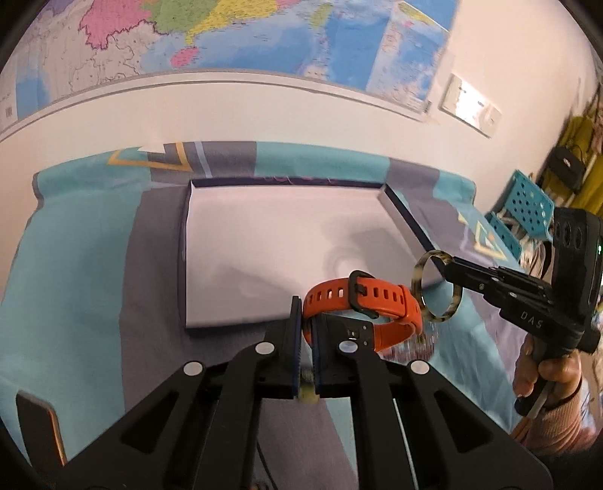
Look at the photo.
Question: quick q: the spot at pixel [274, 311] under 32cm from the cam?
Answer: yes

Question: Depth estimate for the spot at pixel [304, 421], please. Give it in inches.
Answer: 5.7in

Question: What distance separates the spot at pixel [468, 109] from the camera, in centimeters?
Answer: 35.5cm

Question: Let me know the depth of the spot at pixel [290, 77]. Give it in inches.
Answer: 10.6in

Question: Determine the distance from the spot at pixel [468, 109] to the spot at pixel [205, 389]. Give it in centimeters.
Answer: 60.7cm

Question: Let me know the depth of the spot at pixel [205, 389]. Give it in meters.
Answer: 0.064m

